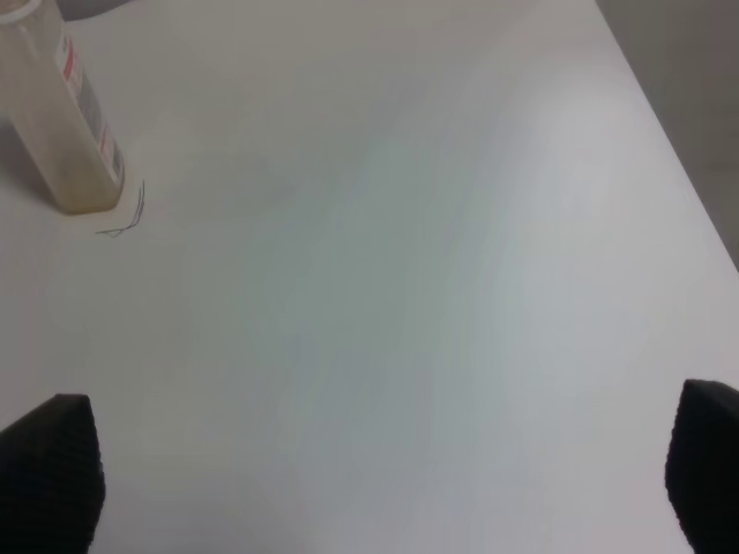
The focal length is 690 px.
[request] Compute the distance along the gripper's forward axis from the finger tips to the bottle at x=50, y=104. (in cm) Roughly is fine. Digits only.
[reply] 31
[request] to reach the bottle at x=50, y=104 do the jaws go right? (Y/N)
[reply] N
